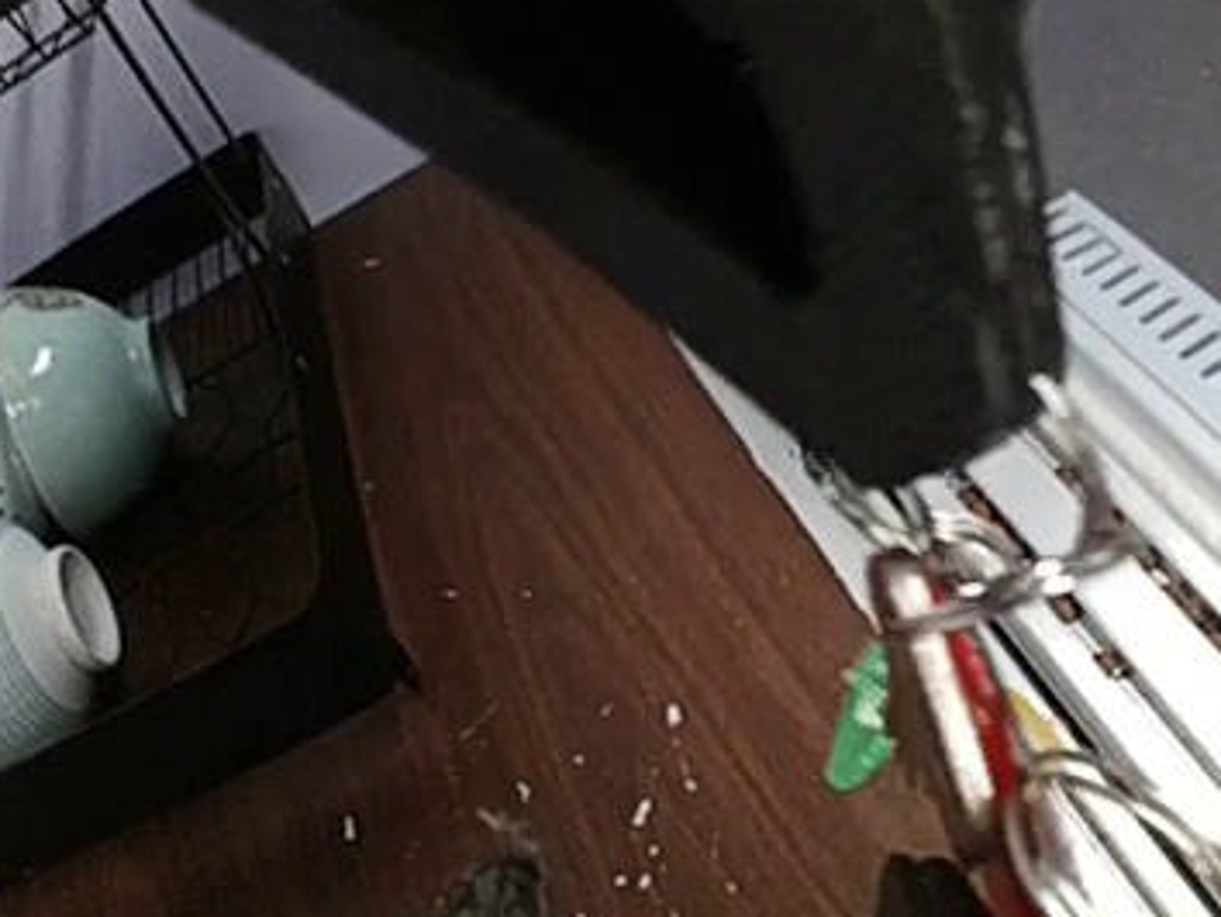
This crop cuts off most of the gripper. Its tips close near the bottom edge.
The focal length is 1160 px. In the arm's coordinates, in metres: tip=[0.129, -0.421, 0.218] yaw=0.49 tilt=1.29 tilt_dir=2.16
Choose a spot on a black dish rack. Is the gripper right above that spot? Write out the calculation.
Black dish rack: at (243, 573)
Where the gripper would land: below the picture
Error right in the picture ≈ -0.276 m
Error up in the picture ≈ 0.222 m
Picture right, in the arm's axes = (cos(yaw), sin(yaw)) = (cos(0.49), sin(0.49)) = (0.882, 0.471)
Picture up, in the arm's axes = (-sin(yaw), cos(yaw)) = (-0.471, 0.882)
Move = error right × picture right + error up × picture up = -0.276 × (0.882, 0.471) + 0.222 × (-0.471, 0.882) = (-0.348, 0.066) m
Goal = tip + move = (0.129, -0.421) + (-0.348, 0.066) = (-0.219, -0.355) m
Length of the move = √((-0.348)² + 0.066²) = 0.354 m
Lined up (within 0.02 m)? 0.354 ≥ 0.02, so no
